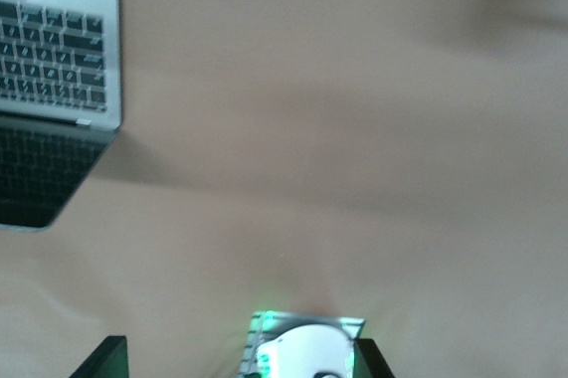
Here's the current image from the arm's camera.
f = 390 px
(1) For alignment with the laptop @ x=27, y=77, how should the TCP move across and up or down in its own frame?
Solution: 24.8 cm left, 17.0 cm up
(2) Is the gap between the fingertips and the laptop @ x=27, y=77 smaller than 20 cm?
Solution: no
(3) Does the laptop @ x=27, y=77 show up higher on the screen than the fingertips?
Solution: yes
